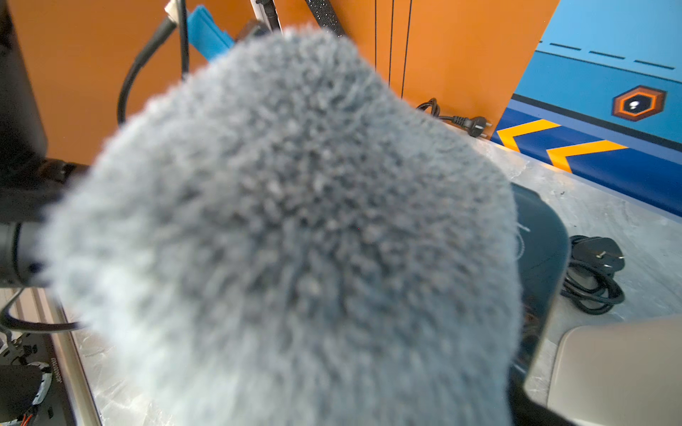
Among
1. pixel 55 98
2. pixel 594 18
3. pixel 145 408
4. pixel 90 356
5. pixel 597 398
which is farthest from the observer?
pixel 55 98

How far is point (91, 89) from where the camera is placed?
47.1cm

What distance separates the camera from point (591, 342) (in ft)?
0.945

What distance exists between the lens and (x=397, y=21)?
0.446 meters

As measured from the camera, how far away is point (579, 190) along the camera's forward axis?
1.251 ft

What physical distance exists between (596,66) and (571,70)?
0.024 m

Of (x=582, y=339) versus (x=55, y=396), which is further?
(x=55, y=396)

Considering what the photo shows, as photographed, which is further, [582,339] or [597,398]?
[582,339]

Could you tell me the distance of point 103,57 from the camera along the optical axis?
46.3cm

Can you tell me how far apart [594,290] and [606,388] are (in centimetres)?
9.8

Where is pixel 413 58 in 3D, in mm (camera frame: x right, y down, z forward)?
(158, -276, 473)

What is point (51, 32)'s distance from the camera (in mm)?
406

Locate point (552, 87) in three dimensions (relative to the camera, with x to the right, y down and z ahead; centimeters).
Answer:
(33.1, -16.8, 35.9)

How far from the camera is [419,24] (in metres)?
0.424

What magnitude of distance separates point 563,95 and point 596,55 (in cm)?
5.6

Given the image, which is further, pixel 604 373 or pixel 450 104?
pixel 450 104

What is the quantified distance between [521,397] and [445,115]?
0.535 metres

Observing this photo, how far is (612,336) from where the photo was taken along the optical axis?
288 millimetres

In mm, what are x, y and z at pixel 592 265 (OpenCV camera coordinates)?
(323, 67, 298)

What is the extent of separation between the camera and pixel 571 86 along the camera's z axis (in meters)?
0.345

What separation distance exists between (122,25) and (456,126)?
0.682m

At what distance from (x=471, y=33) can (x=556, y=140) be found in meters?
0.219

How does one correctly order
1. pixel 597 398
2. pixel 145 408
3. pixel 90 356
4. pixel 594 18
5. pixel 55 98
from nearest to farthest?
pixel 597 398 < pixel 594 18 < pixel 145 408 < pixel 90 356 < pixel 55 98
